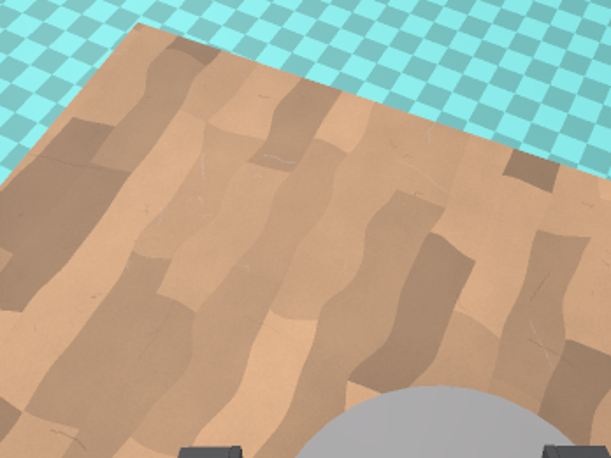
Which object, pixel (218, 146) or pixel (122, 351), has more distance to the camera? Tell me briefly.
Looks like pixel (218, 146).
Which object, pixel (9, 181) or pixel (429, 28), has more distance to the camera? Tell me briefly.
Looks like pixel (429, 28).
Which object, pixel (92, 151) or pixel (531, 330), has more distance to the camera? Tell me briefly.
Looks like pixel (92, 151).
